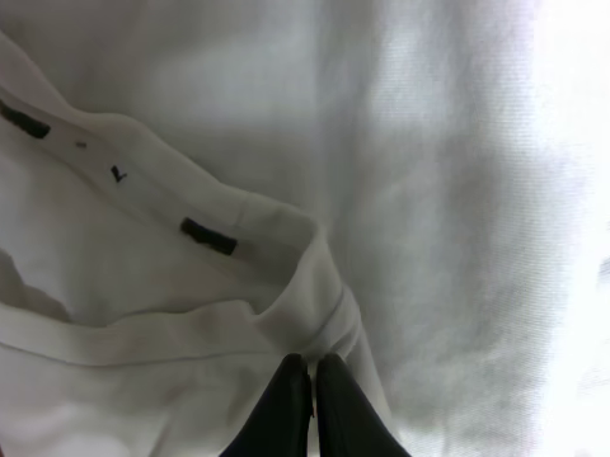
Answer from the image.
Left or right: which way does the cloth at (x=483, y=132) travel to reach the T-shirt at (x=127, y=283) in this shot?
left

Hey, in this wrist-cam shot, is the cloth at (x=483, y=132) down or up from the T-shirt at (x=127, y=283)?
up

